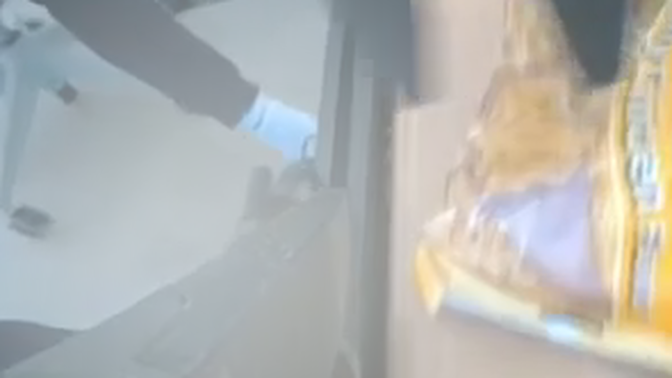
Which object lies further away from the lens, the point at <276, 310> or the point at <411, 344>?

the point at <411, 344>

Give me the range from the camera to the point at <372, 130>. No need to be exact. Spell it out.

twenty-four centimetres

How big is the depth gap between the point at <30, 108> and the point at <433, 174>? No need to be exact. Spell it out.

one hundred thirty-six centimetres

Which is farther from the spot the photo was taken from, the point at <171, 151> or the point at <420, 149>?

the point at <171, 151>

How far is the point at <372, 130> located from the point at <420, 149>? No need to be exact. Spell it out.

two centimetres

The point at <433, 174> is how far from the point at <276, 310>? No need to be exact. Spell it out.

fifteen centimetres

